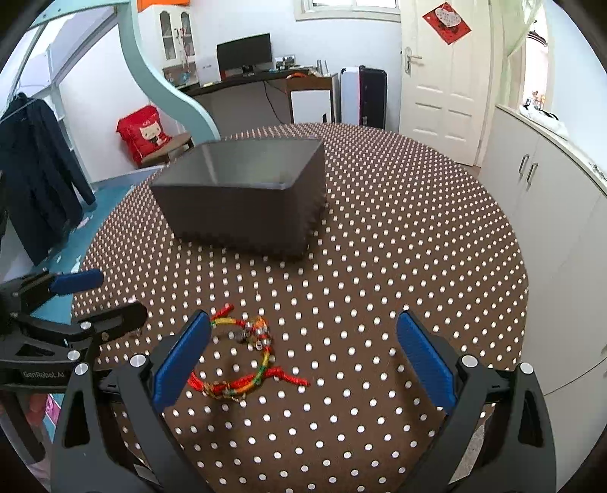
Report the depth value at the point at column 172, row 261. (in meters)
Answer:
0.20 m.
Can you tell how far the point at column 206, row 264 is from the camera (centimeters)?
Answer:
19 cm.
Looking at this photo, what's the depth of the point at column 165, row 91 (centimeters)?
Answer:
61 cm.
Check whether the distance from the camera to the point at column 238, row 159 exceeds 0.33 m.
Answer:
No.
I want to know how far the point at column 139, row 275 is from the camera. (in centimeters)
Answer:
19 cm.
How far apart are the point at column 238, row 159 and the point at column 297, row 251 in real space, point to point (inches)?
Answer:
4 in.
